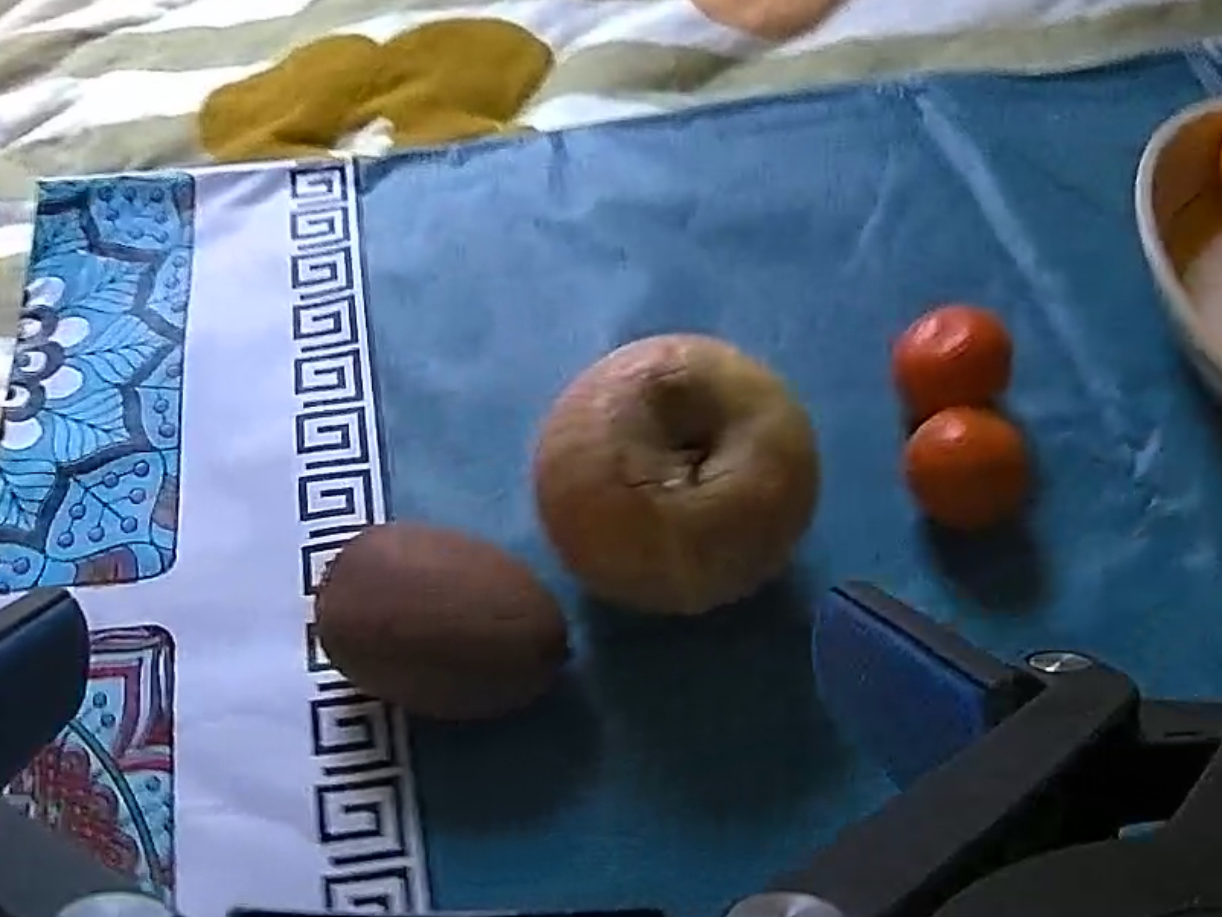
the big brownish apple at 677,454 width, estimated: 71 millimeters
